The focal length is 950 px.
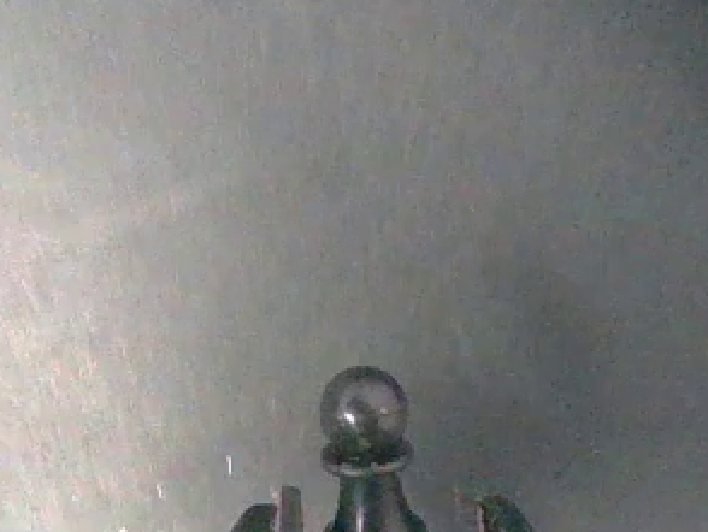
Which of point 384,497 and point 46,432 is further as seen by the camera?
point 46,432

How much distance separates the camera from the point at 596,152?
124 mm

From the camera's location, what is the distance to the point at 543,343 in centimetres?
12.7

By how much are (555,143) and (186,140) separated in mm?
49

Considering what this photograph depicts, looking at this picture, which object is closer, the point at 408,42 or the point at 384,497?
the point at 384,497

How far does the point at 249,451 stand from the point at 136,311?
0.080ft

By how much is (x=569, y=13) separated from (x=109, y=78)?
61 millimetres

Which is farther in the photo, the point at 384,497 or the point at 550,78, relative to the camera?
the point at 550,78

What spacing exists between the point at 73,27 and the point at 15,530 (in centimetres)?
6.9

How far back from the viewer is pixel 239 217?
0.413 feet

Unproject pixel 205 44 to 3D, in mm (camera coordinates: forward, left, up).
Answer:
(124, 20, 29)

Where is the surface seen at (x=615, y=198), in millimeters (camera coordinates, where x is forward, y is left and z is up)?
(125, -35, 9)

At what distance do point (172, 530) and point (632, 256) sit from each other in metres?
0.073

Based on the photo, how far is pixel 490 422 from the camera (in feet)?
0.421

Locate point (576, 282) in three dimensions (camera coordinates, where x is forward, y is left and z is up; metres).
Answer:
(0.126, -0.030, -0.002)

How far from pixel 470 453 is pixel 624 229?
0.120 ft

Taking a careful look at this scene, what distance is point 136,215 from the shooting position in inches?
4.96

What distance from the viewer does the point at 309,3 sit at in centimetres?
12.3

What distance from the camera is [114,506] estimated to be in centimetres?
13.0

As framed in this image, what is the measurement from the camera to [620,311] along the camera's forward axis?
12.6 cm

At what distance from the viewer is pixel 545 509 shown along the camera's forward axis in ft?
0.425
